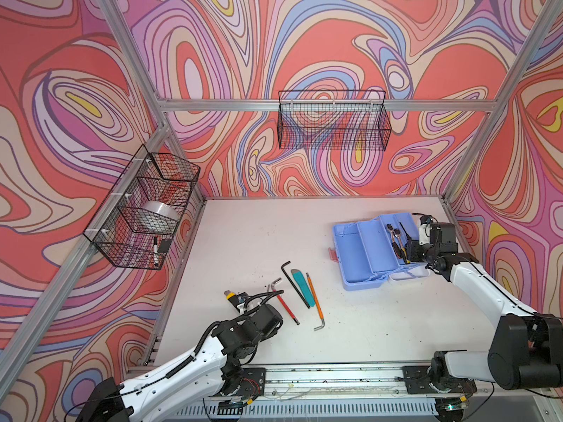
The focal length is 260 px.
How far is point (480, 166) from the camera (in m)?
1.054
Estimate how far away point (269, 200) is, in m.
1.283
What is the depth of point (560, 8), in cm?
71.0
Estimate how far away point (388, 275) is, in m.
0.901
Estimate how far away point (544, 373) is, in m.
0.425
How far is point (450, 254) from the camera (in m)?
0.651
